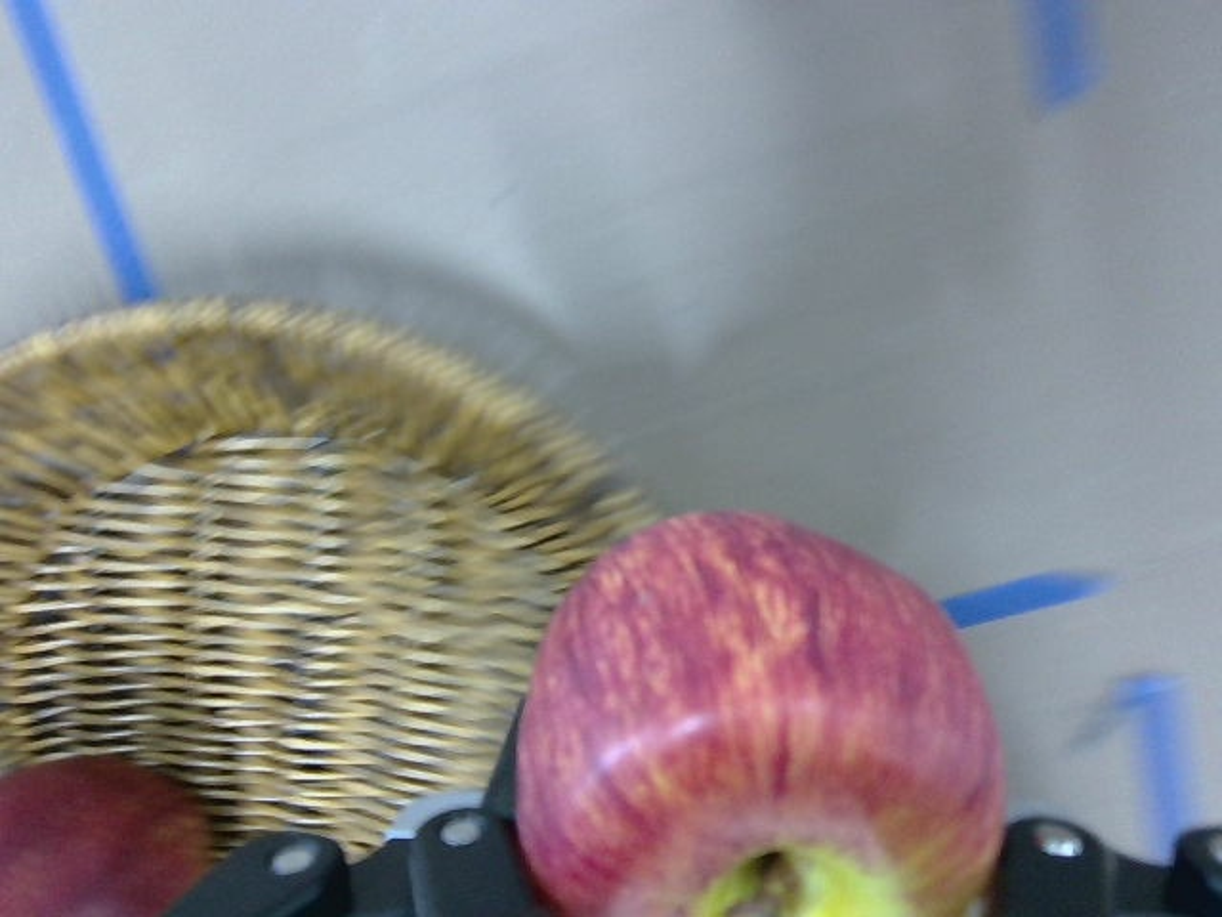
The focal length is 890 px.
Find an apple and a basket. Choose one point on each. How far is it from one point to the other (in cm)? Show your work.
Apple: pixel (758, 717), depth ≈ 9.7 cm
Basket: pixel (247, 553), depth ≈ 24.8 cm
Difference in the image plane ≈ 12.0 cm
Depth difference = 24.8 - 9.7 = 15.1 cm
Distance = √(difference in the image plane² + depth difference²) = √(12.0² + 15.1²) = 19.3 cm
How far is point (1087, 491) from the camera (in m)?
0.236
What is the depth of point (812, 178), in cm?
22.0
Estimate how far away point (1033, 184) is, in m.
0.216
